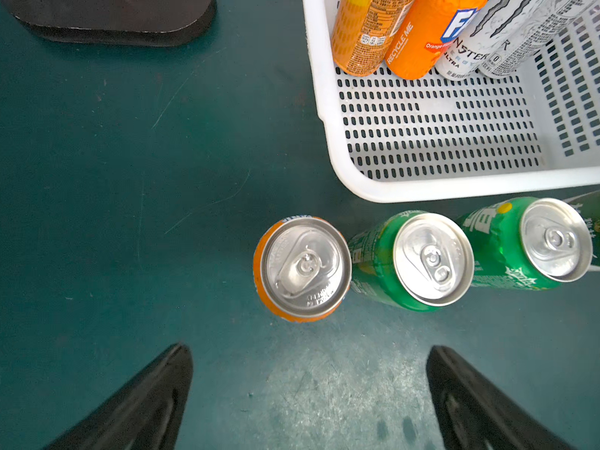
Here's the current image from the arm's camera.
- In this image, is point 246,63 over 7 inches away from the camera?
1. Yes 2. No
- 1. Yes
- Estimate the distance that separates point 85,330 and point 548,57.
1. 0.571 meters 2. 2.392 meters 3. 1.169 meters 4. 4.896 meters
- 1. 0.571 meters
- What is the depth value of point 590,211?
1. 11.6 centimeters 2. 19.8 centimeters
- 2. 19.8 centimeters
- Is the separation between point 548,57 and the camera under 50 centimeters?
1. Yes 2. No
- 1. Yes
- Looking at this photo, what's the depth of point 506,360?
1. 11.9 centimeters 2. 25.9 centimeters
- 2. 25.9 centimeters
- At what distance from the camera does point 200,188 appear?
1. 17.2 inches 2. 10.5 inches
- 2. 10.5 inches
